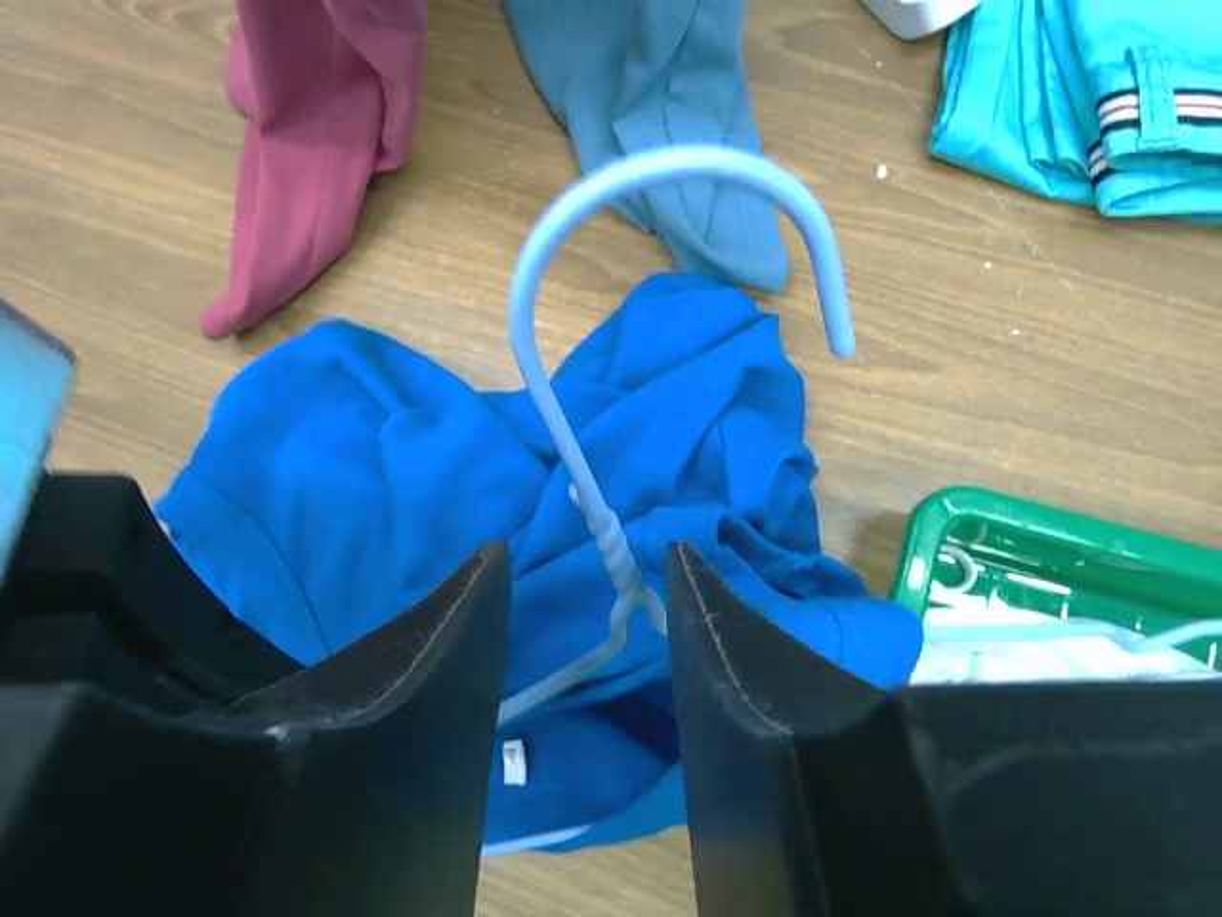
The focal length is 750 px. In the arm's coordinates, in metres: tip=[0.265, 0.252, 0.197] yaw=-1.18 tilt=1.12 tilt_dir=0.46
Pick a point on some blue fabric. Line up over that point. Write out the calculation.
Blue fabric: pixel (350, 472)
Going straight down, the gripper lands at: (643, 595)
Gap right in the picture ≈ -0.127 m
Gap up in the picture ≈ 0.057 m
Picture right, in the arm's axes = (cos(yaw), sin(yaw)) = (cos(-1.18), sin(-1.18)) = (0.381, -0.925)
Picture up, in the arm's axes = (-sin(yaw), cos(yaw)) = (0.925, 0.381)
Move = gap right × picture right + gap up × picture up = -0.127 × (0.381, -0.925) + 0.057 × (0.925, 0.381) = (0.004, 0.139) m
Target = tip + move = (0.265, 0.252) + (0.004, 0.139) = (0.269, 0.391) m
Distance to move = √(0.004² + 0.139²) = 0.139 m
Lined up to begin with (within 0.02 m)? 0.139 ≥ 0.02, so no
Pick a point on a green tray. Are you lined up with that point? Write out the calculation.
Green tray: pixel (1054, 562)
Going straight down, the gripper lands at: (643, 595)
Gap right in the picture ≈ 0.151 m
Gap up in the picture ≈ 0.012 m
Picture right, in the arm's axes = (cos(yaw), sin(yaw)) = (cos(-1.18), sin(-1.18)) = (0.381, -0.925)
Picture up, in the arm's axes = (-sin(yaw), cos(yaw)) = (0.925, 0.381)
Move = gap right × picture right + gap up × picture up = 0.151 × (0.381, -0.925) + 0.012 × (0.925, 0.381) = (0.069, -0.135) m
Target = tip + move = (0.265, 0.252) + (0.069, -0.135) = (0.334, 0.117) m
Distance to move = √(0.069² + (-0.135)²) = 0.152 m
Lined up (within 0.02 m)? 0.152 ≥ 0.02, so no
